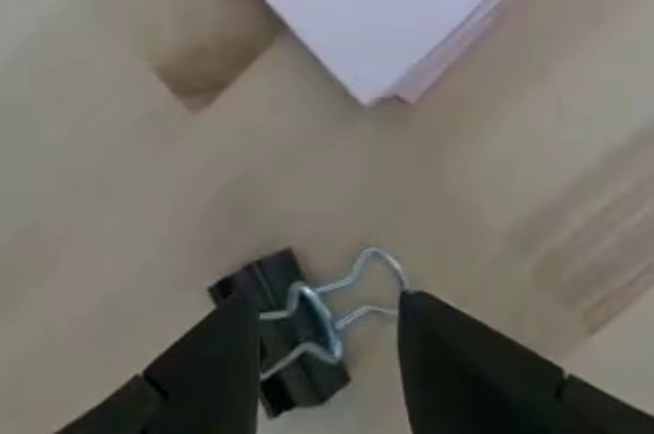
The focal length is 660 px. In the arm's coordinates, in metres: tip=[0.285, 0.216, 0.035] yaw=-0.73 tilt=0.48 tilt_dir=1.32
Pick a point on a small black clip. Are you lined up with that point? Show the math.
Small black clip: at (281, 347)
Spot straight below the gripper: (354, 297)
Error right in the image ≈ -0.016 m
Error up in the image ≈ -0.010 m
Image right, in the arm's axes = (cos(yaw), sin(yaw)) = (cos(-0.73), sin(-0.73)) = (0.745, -0.667)
Image up, in the arm's axes = (-sin(yaw), cos(yaw)) = (0.667, 0.745)
Move = error right × image right + error up × image up = -0.016 × (0.745, -0.667) + (-0.010) × (0.667, 0.745) = (-0.019, 0.003) m
New position = tip + move = (0.285, 0.216) + (-0.019, 0.003) = (0.266, 0.219) m
Distance to move = √((-0.019)² + 0.003²) = 0.019 m
Lined up (within 0.02 m)? 0.019 < 0.02, so yes
